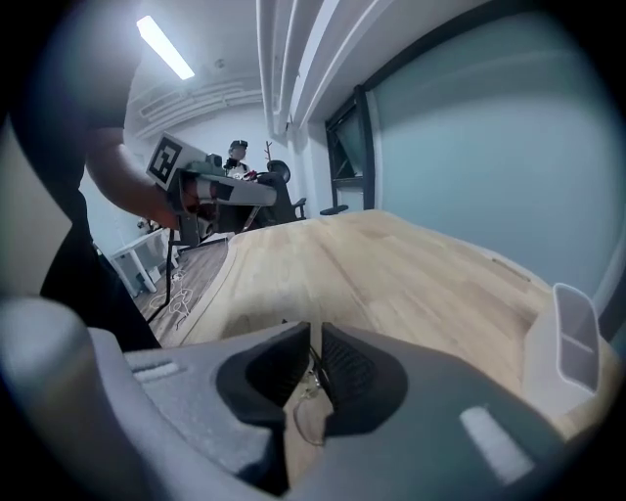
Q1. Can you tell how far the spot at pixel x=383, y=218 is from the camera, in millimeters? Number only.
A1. 636

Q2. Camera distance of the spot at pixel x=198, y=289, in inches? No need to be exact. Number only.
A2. 60

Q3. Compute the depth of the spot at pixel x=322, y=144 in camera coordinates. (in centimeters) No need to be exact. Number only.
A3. 182

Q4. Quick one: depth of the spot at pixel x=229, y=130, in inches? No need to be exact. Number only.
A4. 83

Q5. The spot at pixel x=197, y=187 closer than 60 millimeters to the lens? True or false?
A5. False.

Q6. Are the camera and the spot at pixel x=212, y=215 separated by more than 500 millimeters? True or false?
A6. False.

